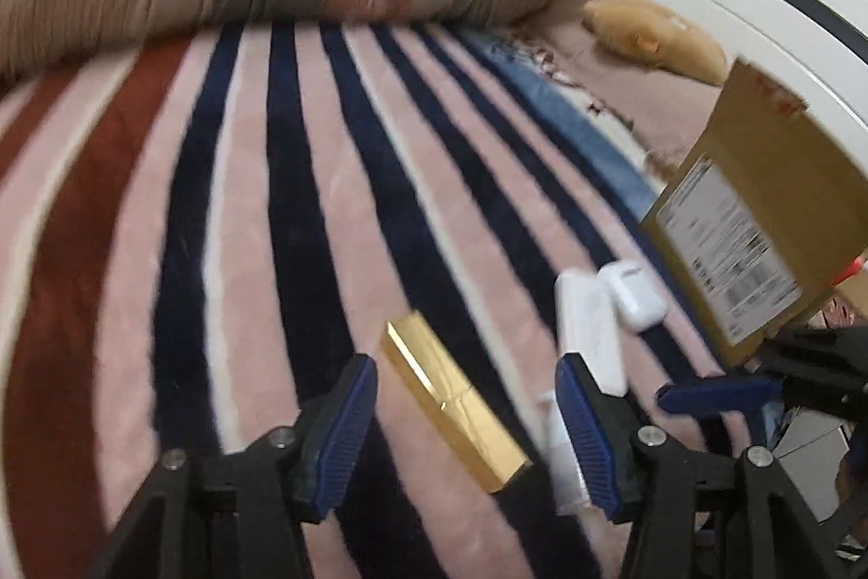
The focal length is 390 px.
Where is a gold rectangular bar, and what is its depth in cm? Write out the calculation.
Pixel: (451, 399)
Endpoints: (428, 419), (472, 386)
Span in the image = √((472 - 428)² + (419 - 386)²) = 55 px
Real span ≈ 2.4 cm
Distance from the camera = focal length · real span / span in the image = 390 · 2.4 / 55 = 17.0 cm
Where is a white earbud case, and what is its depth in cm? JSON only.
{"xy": [633, 297], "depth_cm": 23.8}
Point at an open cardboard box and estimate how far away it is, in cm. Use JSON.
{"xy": [760, 211], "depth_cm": 20.8}
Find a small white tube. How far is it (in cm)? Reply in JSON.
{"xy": [560, 459], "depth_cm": 15.1}
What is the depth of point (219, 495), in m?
0.059
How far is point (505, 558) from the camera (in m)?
0.128
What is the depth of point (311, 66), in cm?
35.5
